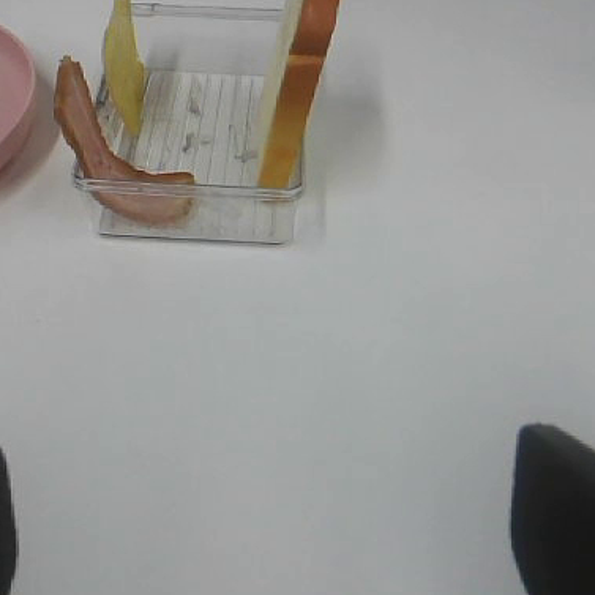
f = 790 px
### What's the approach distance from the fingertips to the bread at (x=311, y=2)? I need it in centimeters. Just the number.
34.6

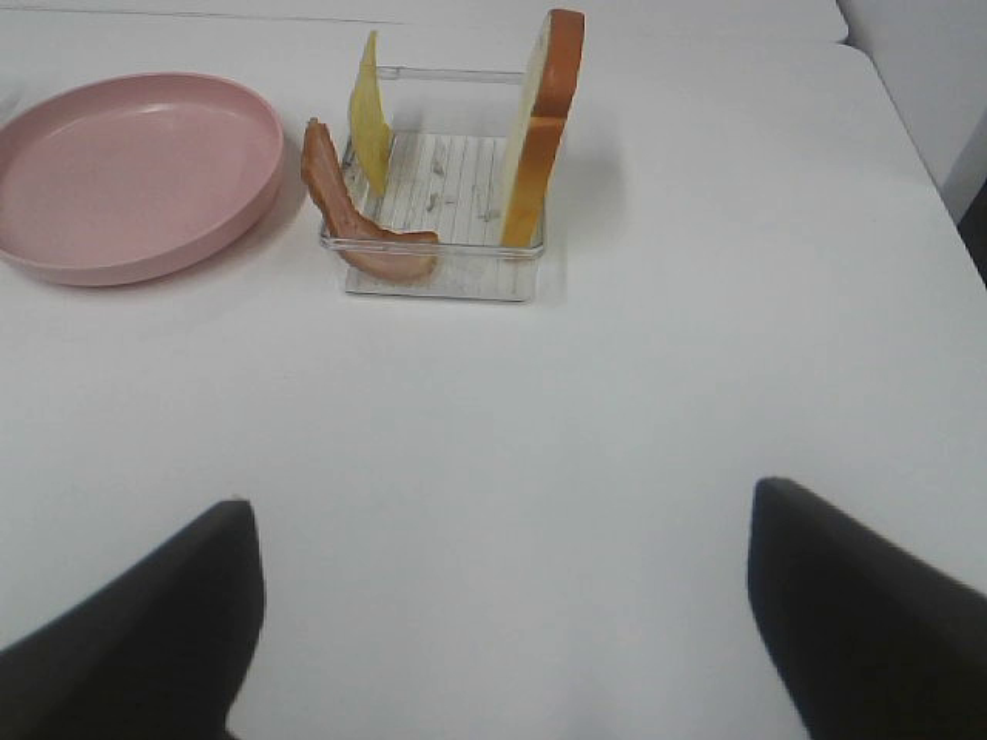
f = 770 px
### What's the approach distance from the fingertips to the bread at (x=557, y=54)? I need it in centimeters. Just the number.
35.2

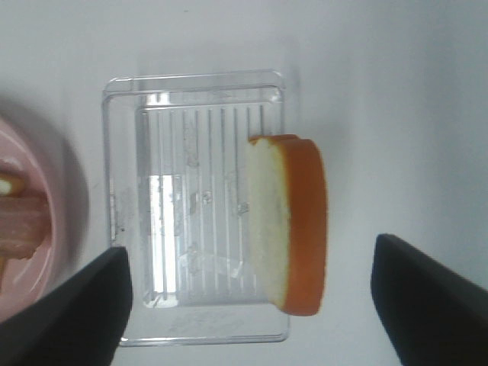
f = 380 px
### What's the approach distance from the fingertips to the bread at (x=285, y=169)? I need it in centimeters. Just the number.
8.7

